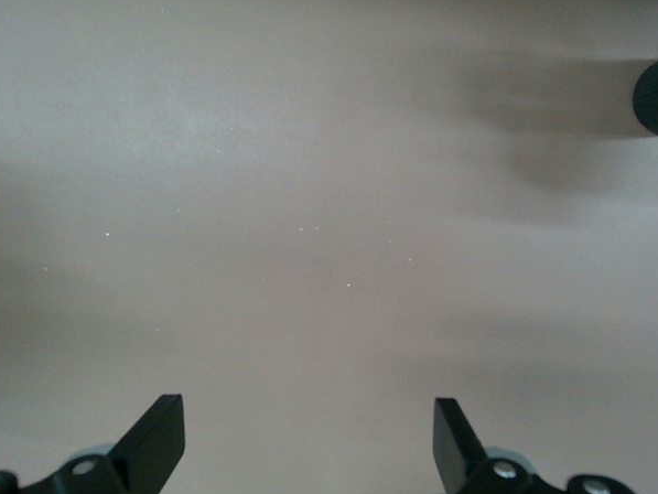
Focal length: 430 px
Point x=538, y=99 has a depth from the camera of 0.54 meters.
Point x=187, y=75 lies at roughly 0.56 meters from the camera.
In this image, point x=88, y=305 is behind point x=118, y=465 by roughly 0.49 meters.
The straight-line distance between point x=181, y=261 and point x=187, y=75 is 0.25 meters.
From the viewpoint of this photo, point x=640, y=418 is 0.58 meters away.
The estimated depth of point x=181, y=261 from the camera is 0.59 meters.
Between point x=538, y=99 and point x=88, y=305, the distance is 0.67 meters.
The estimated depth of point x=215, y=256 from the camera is 0.58 meters.
